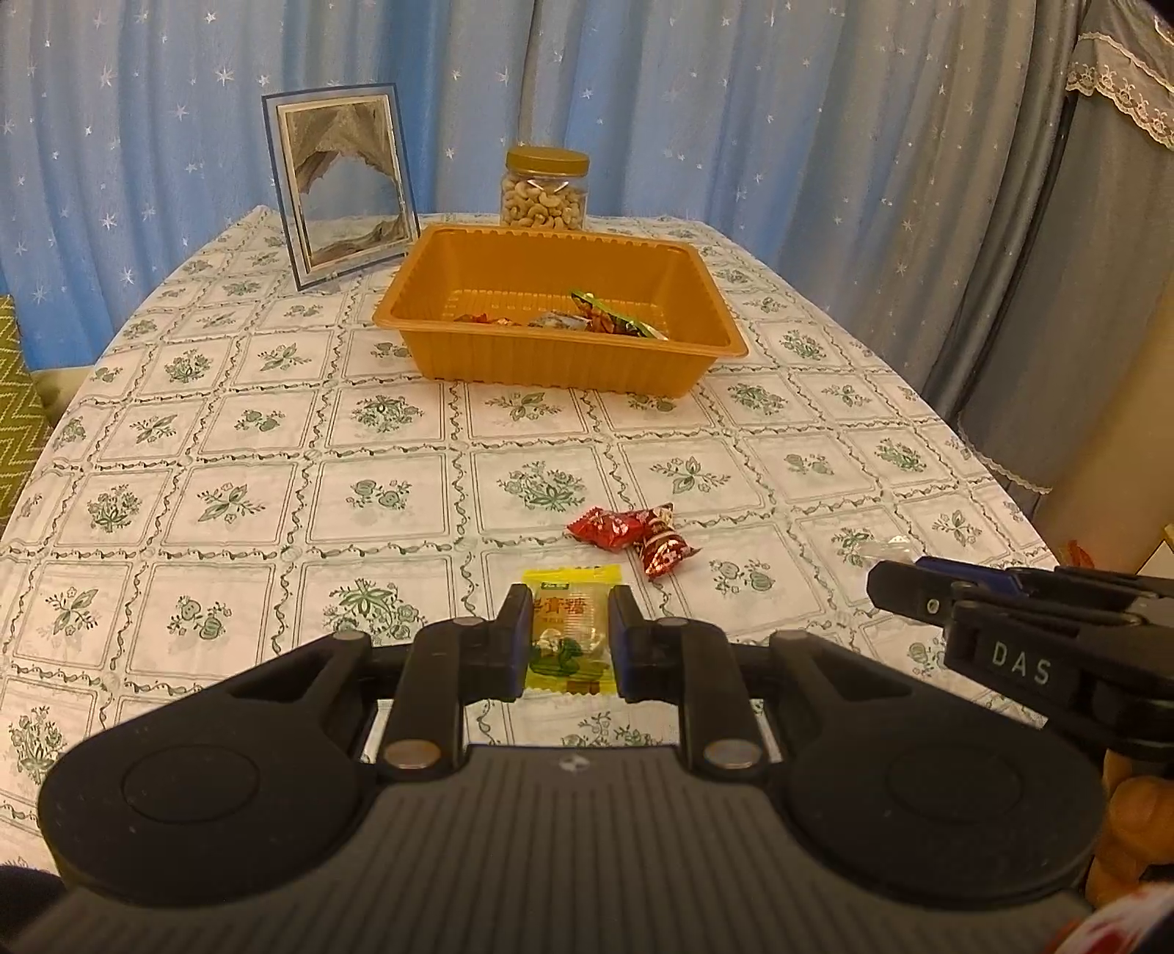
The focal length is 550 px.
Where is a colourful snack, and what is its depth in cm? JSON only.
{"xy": [662, 548], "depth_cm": 29.7}
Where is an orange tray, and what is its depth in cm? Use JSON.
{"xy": [462, 269], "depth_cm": 52.3}
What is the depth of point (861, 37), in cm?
67.5
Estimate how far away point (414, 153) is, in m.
0.760
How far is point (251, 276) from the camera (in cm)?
55.2
